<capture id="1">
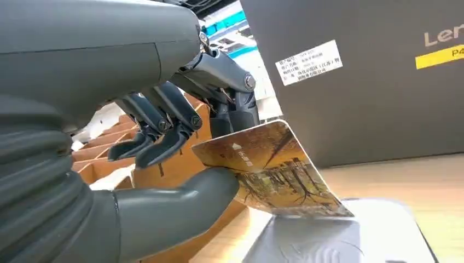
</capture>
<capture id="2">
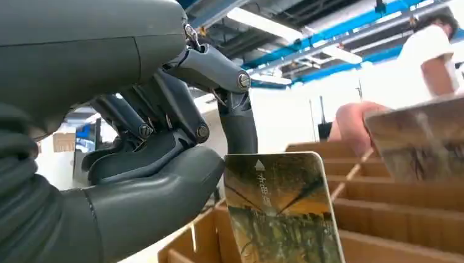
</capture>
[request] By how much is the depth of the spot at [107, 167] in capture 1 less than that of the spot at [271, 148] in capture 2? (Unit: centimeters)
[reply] 29 centimetres
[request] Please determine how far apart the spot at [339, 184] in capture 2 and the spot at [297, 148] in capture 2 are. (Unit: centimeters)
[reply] 9 centimetres
